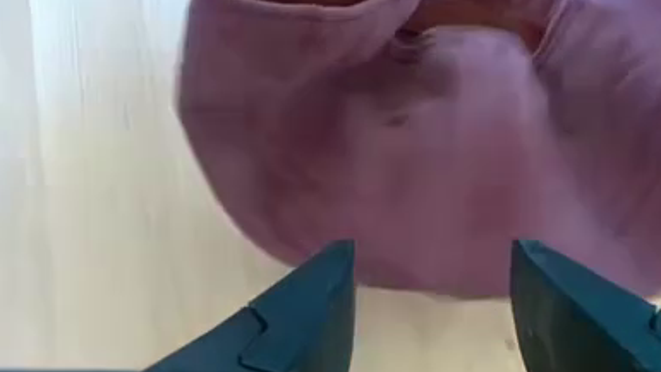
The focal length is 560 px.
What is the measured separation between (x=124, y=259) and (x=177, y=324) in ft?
0.115

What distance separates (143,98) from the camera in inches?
10.44

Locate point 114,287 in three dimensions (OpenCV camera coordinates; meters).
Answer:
(-0.087, 0.041, 0.236)

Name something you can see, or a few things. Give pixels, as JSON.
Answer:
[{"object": "red hat", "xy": [485, 114]}]

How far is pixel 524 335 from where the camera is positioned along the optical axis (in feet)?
0.313

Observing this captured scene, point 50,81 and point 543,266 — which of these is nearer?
point 543,266

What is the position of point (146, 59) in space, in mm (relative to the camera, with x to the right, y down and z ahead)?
(-87, -61, 272)

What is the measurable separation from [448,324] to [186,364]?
21.3 cm

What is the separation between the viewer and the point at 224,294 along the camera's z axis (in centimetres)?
24.3

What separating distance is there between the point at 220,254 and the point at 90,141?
0.076m

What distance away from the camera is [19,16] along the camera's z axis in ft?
0.875

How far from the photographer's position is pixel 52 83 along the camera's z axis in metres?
0.259

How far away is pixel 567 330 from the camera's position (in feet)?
0.253

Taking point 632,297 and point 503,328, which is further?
point 503,328

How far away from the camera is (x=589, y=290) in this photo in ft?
0.256

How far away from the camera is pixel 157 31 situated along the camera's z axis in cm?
27.8

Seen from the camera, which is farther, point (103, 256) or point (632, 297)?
point (103, 256)

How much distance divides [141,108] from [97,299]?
87 millimetres
